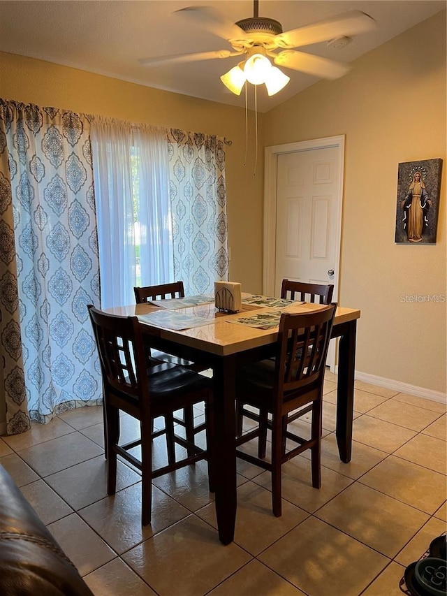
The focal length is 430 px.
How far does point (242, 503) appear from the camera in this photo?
2.18 meters

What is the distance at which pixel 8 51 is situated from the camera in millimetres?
2705

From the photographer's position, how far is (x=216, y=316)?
2311 millimetres

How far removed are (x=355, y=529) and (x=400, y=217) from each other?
2361 millimetres

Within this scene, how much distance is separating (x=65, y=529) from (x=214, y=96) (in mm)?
3432

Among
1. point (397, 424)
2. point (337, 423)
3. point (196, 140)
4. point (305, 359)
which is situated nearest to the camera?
point (305, 359)

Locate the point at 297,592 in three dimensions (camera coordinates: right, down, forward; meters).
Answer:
(0.28, 1.12, 1.65)

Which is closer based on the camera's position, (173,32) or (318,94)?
(173,32)

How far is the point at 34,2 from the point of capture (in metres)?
2.34

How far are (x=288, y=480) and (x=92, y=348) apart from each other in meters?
1.74

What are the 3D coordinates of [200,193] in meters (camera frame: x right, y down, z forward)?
(-0.20, -0.93, 3.83)

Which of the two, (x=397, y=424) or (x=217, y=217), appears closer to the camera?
(x=397, y=424)

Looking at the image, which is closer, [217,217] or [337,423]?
[337,423]

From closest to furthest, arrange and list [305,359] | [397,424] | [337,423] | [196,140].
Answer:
[305,359], [337,423], [397,424], [196,140]

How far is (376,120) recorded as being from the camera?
3.51 meters

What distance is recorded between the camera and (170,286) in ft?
9.79

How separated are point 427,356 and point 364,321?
58 centimetres

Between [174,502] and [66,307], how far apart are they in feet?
5.30

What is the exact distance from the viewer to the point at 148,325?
2.08m

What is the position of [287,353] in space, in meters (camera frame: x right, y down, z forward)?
(0.30, 0.27, 2.05)

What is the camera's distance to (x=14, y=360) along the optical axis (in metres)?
2.83

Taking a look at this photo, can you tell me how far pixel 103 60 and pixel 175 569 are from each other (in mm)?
3070

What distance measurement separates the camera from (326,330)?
6.83 ft
